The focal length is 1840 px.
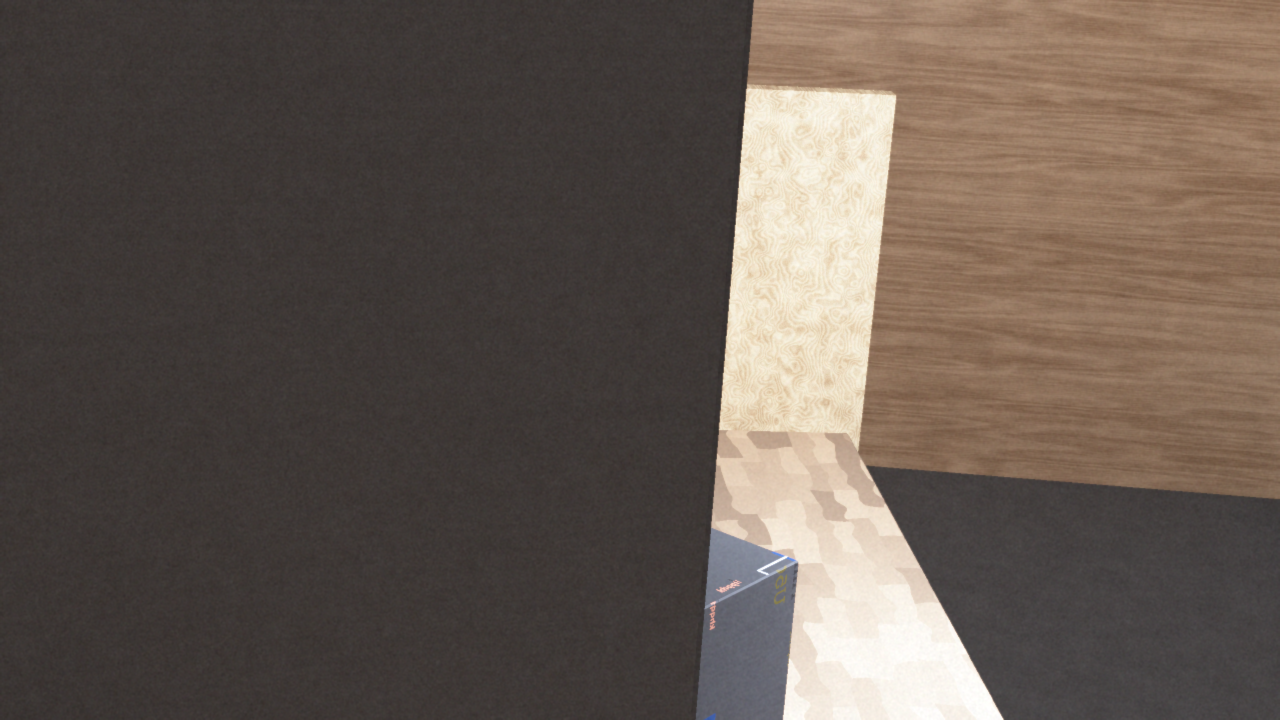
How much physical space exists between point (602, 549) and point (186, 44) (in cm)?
22.3

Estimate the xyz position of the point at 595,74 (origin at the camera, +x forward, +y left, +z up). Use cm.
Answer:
(58.9, 1.4, 9.1)

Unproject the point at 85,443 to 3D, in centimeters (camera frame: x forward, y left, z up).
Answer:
(57.7, 17.4, -2.6)

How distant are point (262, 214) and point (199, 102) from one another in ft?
0.13

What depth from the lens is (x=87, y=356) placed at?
0.57m

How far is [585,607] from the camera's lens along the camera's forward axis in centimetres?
65.1

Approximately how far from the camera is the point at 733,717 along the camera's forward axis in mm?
859

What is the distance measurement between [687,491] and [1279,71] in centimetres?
324.6

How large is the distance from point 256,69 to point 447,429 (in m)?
0.14

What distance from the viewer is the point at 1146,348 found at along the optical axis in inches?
148.94

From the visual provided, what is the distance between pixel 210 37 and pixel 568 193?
12.3cm

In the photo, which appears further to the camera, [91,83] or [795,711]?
[795,711]

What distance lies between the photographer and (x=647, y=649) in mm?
664

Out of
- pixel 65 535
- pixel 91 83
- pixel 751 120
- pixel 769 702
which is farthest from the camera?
pixel 751 120

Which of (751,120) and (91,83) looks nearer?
(91,83)

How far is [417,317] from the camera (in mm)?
597

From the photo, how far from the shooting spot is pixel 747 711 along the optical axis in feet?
2.85

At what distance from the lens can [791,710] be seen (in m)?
1.17

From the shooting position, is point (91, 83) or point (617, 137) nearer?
point (91, 83)

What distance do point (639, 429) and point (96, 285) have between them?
186 mm

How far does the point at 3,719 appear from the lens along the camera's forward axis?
1.964ft

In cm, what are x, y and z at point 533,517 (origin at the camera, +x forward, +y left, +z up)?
(63.3, 3.7, -5.4)

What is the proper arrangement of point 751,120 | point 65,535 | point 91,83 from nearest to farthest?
1. point 91,83
2. point 65,535
3. point 751,120
